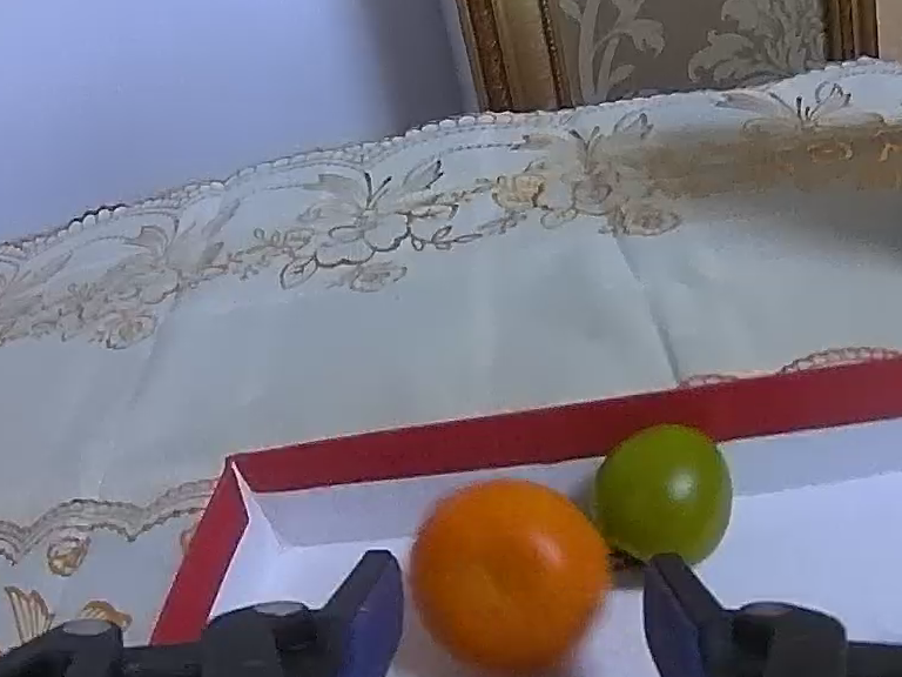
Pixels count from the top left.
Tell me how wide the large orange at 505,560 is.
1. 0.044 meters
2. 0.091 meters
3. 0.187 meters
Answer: 1. 0.044 meters
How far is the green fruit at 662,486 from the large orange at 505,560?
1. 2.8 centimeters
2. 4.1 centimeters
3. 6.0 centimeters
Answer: 2. 4.1 centimeters
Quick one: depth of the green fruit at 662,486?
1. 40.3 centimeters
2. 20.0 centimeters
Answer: 2. 20.0 centimeters
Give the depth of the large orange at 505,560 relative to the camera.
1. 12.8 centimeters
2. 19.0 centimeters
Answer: 2. 19.0 centimeters
